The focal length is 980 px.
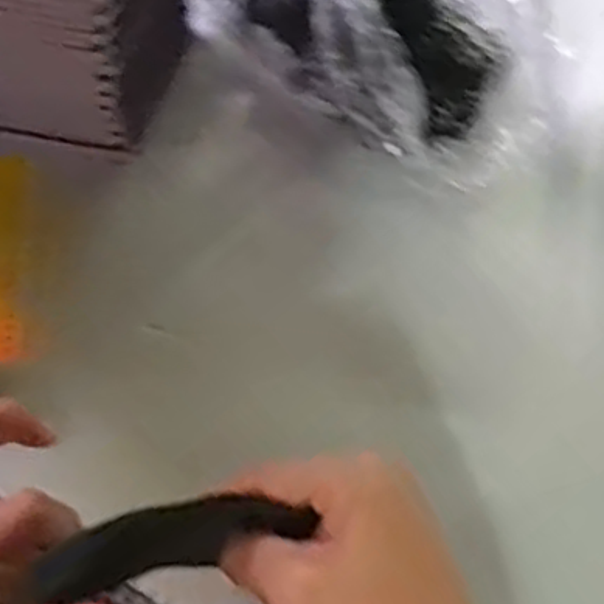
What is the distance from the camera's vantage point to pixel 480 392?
501 millimetres

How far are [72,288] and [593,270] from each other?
0.28 m

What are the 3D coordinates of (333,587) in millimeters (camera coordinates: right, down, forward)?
(11, 93, 337)

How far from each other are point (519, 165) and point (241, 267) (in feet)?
0.56

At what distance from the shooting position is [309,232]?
549 millimetres

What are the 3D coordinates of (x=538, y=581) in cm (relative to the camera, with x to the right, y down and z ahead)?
(11.0, 12.8, 47.1)

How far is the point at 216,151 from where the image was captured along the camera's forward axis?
0.57 m

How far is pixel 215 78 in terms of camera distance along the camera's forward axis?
0.62 meters

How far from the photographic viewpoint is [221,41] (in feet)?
2.04

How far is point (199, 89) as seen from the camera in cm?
62.0

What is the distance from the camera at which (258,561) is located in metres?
0.35

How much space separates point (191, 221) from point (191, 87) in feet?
0.40

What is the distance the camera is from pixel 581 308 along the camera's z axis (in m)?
0.52

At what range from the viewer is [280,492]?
0.36 metres

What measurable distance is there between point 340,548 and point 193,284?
0.21 metres

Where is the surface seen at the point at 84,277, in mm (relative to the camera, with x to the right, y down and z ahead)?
(-112, -14, 515)
